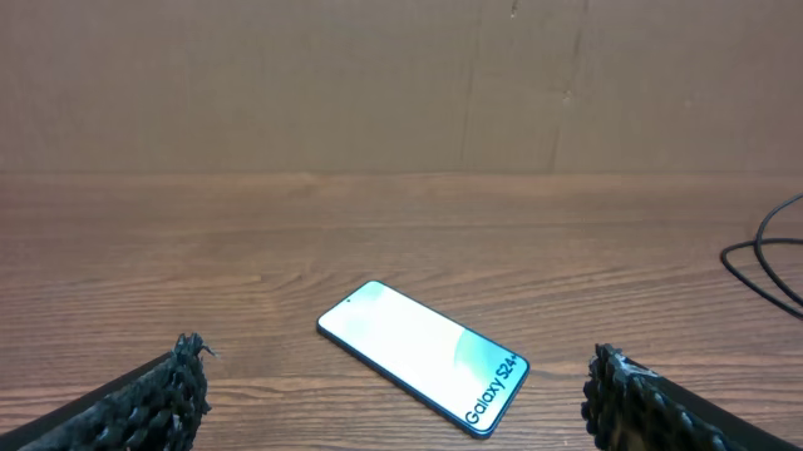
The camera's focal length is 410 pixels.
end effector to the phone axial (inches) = 5.8
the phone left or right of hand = right
